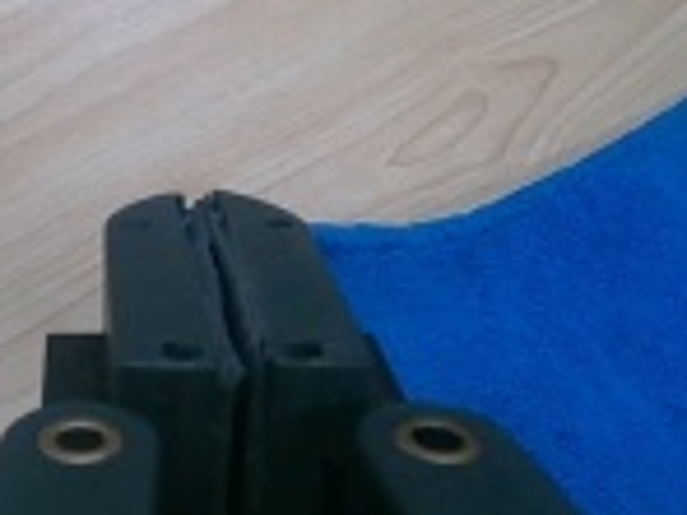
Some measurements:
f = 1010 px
How far off is the surface at x=169, y=331 from whoever took this picture?
1. 0.041 metres 2. 0.086 metres 3. 0.177 metres 4. 0.020 metres
2
How far off is the surface at x=452, y=512 from whoever took this picture?
1. 0.070 metres 2. 0.048 metres
1
How far off is the surface at x=485, y=113 from whoever took this picture?
1. 0.272 metres 2. 0.491 metres
1
